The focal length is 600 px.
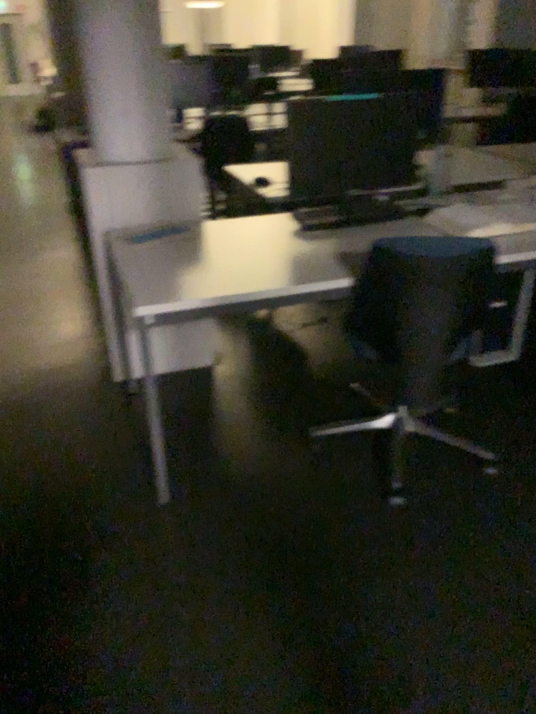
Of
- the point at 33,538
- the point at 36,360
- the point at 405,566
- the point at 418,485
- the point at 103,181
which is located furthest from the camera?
the point at 36,360

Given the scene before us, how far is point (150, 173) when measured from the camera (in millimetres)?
2430

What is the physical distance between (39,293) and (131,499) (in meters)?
2.11

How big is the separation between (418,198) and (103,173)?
1.29 m

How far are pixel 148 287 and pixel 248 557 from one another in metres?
0.87

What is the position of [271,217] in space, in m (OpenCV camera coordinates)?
(0.02, -0.54, 2.45)

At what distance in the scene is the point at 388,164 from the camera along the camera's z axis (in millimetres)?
2436

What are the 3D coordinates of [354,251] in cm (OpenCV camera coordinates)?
(30, -34, 207)

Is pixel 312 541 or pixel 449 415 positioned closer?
pixel 312 541

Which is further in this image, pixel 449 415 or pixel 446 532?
pixel 449 415

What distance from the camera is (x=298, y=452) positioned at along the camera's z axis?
2.27 metres

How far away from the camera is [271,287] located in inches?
72.5

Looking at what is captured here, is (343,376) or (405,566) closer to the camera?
(405,566)

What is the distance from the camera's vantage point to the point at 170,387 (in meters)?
2.69

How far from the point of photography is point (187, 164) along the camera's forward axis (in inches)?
96.4

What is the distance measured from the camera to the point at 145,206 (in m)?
2.45

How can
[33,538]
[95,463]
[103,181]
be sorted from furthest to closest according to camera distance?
[103,181], [95,463], [33,538]

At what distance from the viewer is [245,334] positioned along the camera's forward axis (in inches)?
124

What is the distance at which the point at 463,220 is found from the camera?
2279 millimetres

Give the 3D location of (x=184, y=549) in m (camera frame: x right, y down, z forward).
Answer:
(-0.25, 0.62, 1.85)

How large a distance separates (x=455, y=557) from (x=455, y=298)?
77cm

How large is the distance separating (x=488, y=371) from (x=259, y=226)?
111cm

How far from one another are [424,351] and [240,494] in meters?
0.79
